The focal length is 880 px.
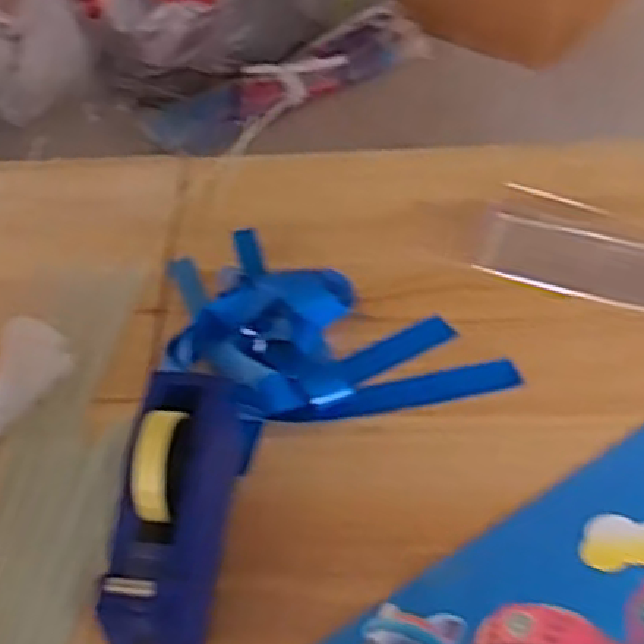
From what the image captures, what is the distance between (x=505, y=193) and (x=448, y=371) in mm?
245

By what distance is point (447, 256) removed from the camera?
91.6 cm

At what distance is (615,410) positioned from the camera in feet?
2.53

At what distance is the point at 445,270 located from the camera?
906 mm

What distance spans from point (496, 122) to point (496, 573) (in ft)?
5.05

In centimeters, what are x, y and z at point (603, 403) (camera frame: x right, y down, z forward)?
(24.4, 7.3, 77.5)

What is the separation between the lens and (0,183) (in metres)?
1.01

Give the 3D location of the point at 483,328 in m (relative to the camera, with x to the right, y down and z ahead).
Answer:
(0.151, 0.010, 0.843)

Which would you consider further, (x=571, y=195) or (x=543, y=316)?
(x=571, y=195)

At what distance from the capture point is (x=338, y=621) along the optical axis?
63.9 centimetres

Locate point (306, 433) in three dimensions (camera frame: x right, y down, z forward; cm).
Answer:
(-1.3, 9.8, 75.1)

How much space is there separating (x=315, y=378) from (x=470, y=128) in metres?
1.42

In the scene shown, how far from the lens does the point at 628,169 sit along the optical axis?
0.95 meters

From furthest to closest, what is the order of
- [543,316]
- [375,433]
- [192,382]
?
[543,316], [375,433], [192,382]

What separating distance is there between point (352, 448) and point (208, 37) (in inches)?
52.19

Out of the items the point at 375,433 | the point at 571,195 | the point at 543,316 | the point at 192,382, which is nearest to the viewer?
the point at 192,382

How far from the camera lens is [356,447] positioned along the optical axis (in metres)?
0.75

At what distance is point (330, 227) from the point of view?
0.94m

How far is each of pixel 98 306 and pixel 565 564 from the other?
49.0cm

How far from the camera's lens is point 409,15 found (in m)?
2.08

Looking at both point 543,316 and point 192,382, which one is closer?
point 192,382
